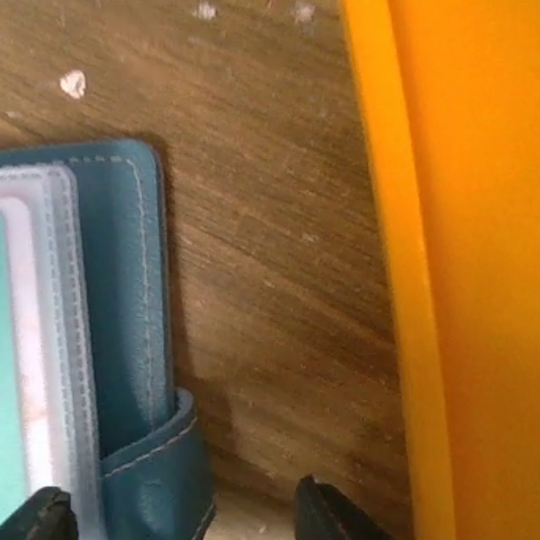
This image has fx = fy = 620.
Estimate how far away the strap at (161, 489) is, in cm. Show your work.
Physical size ≈ 1.8 cm
Endpoints: (104, 495), (211, 484)
Size in the image = √((211 - 104)² + (495 - 484)²) = 108 px
Distance from the camera = focal length · physical size / size in the image = 620 · 1.8 / 108 = 10.3 cm
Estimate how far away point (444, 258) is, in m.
0.064
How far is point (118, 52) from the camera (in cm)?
10.1
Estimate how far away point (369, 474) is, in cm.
10.3
